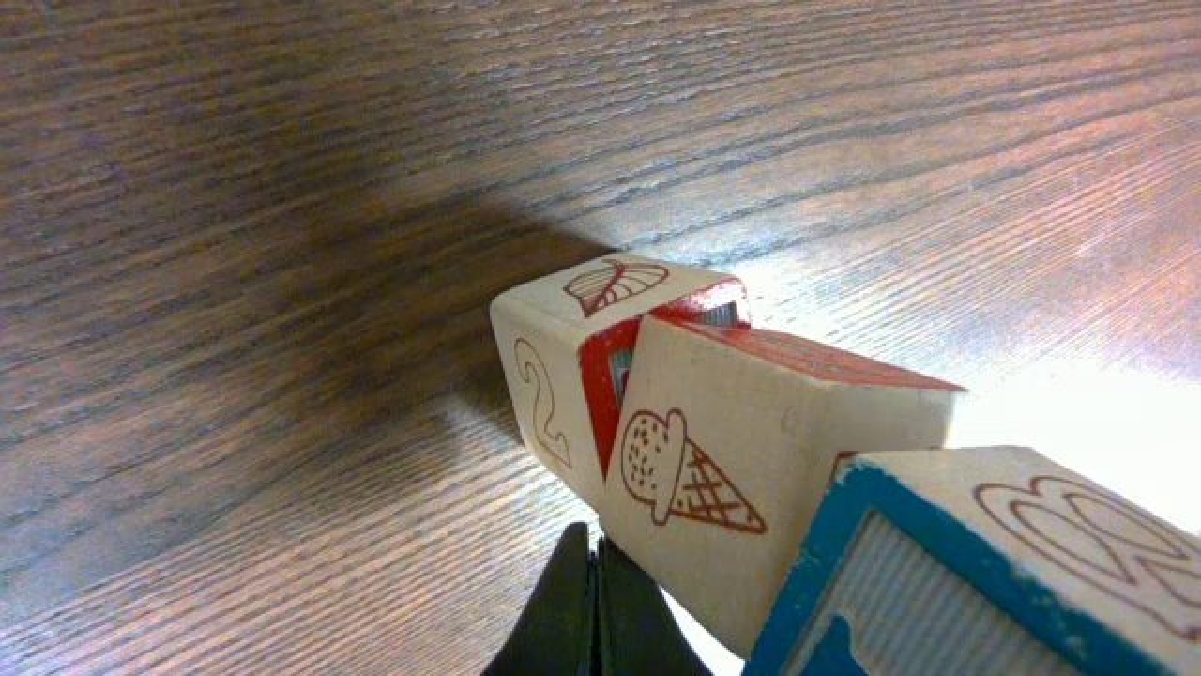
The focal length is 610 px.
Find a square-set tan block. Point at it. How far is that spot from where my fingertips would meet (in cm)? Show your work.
Where the fingertips would meet: at (595, 555), depth ≈ 9.5 cm
Square-set tan block: at (565, 318), depth ≈ 8.7 cm
Forward = object depth − fingertip depth = 8.7 − 9.5 = -0.8 cm
Right of the fingertips ≈ -0.4 cm
Down from the fingertips ≈ -3.7 cm
Straight-line distance = √(forward² + right² + down²) = √((-0.8)² + (-0.4)² + (-3.7)²) = 3.8 cm
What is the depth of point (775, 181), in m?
0.131
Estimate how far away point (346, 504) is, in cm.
9.8
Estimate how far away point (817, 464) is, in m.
0.060
